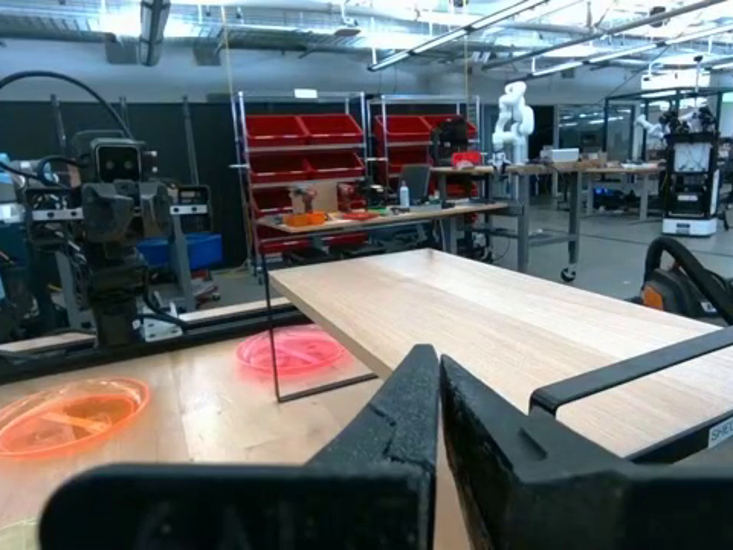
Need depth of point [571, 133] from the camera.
503 cm
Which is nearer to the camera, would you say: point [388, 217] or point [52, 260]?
point [52, 260]
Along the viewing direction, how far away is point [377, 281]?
44 cm
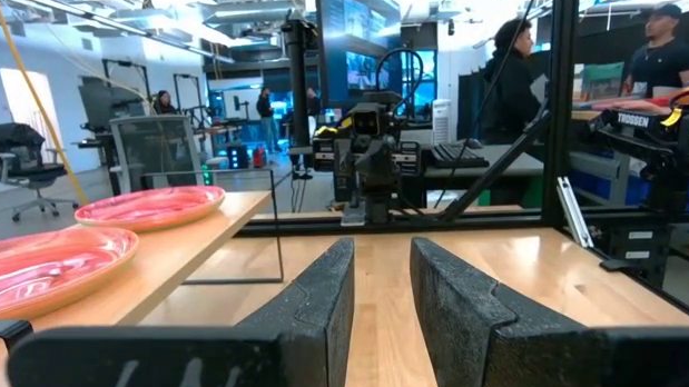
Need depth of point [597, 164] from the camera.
201 cm
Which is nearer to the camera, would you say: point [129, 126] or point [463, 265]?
point [463, 265]
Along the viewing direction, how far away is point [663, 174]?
73 cm
